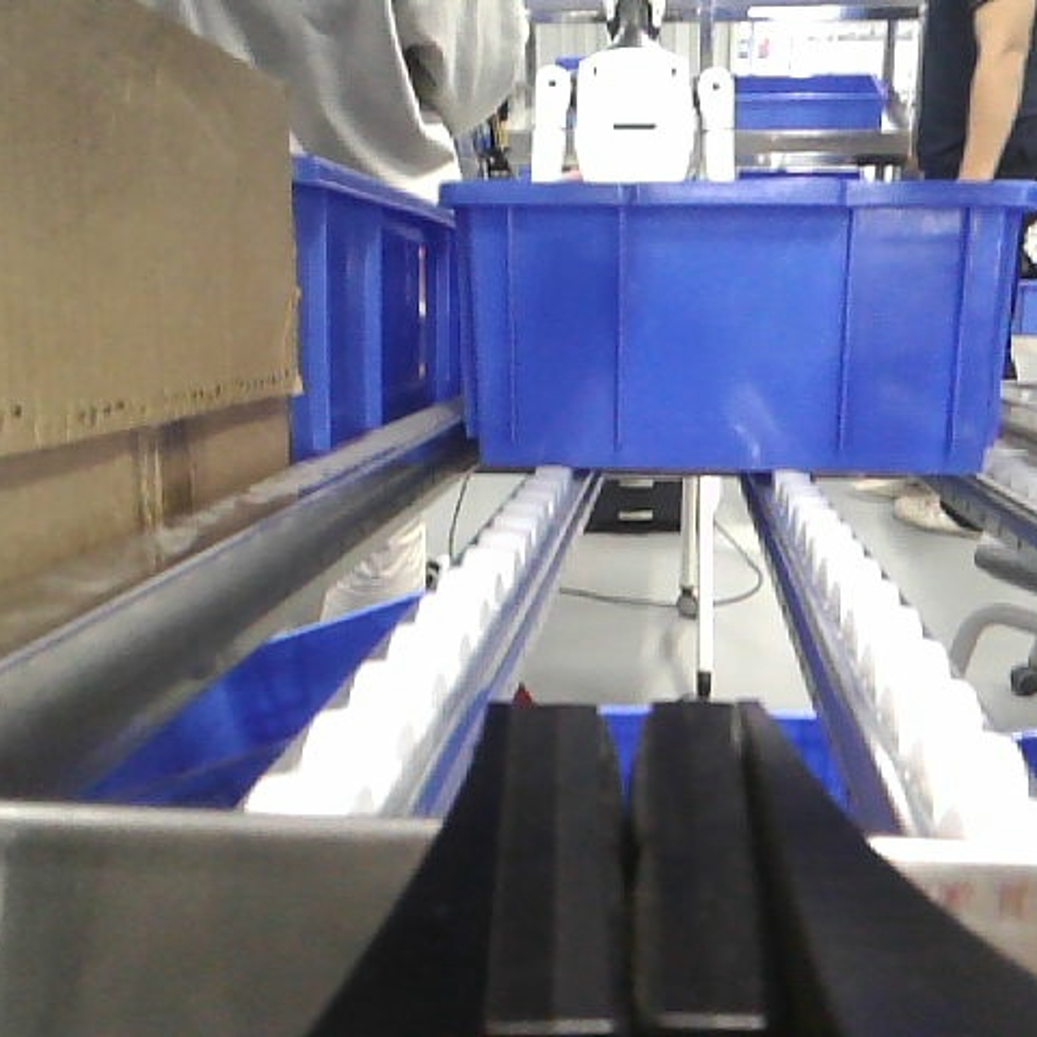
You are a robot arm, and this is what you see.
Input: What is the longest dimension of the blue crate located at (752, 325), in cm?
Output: 34.2 cm.
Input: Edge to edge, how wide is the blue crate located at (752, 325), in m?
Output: 0.173 m.
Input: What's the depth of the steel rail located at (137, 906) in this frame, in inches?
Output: 6.9 in.
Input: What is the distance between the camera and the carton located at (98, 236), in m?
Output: 0.359 m.
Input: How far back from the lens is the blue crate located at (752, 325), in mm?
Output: 636 mm.
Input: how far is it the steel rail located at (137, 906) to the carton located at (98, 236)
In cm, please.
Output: 25.6 cm.
